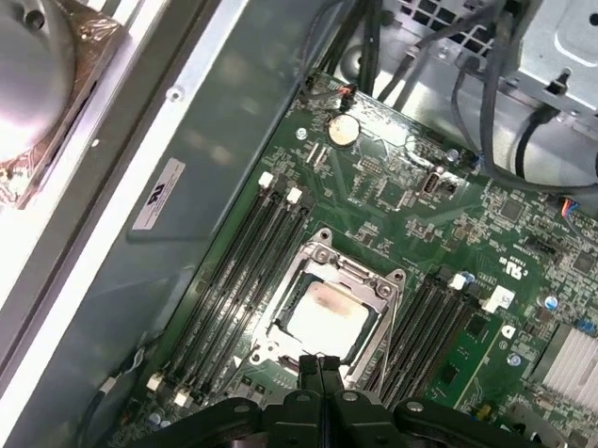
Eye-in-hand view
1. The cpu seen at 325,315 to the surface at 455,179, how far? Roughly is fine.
12 cm.
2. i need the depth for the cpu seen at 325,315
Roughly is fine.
24 cm.
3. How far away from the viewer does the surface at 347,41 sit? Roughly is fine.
27 cm.
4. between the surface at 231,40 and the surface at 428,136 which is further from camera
The surface at 428,136.
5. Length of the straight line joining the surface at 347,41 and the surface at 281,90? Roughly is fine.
8 cm.
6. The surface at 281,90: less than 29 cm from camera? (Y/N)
Y.
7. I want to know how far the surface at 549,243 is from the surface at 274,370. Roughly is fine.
20 cm.
